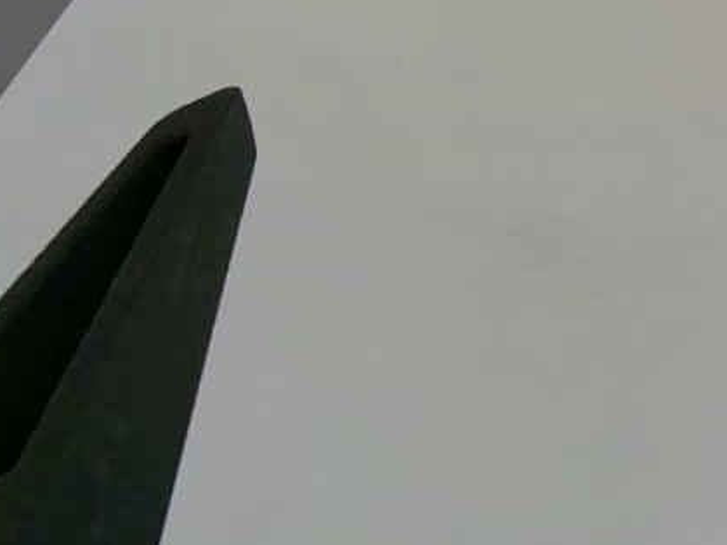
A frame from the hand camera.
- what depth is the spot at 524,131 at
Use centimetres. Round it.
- About 43 centimetres
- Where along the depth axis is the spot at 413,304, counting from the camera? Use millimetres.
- About 371 millimetres
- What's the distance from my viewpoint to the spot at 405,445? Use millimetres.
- About 334 millimetres
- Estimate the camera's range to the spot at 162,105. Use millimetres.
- About 452 millimetres
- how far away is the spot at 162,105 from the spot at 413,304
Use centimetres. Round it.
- About 14 centimetres
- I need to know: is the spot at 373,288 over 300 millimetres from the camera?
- Yep
